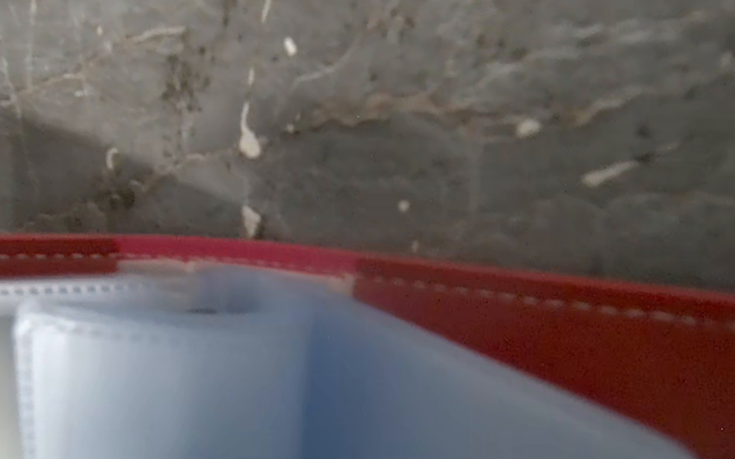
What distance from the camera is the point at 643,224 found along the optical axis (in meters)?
0.085

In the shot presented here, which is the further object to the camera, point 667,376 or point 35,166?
point 35,166

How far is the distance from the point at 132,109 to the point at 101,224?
22 millimetres

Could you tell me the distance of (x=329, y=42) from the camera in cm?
9.0

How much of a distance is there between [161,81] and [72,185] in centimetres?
2.7

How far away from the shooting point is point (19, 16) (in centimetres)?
10.0

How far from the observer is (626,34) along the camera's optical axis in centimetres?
8.3

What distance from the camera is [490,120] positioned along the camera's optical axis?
0.285 ft

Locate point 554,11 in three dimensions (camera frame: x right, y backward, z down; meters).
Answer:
(0.023, -0.084, -0.026)

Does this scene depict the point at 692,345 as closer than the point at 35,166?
Yes

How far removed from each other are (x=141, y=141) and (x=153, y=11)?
0.020m

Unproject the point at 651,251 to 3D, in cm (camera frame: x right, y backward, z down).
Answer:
(3.7, -8.5, 0.4)

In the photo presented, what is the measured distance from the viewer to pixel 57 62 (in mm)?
100

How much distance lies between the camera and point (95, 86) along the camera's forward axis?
9.9 centimetres

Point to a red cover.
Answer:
(564, 337)

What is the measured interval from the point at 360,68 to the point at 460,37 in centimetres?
1.4

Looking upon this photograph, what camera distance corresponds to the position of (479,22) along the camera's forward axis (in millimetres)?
86
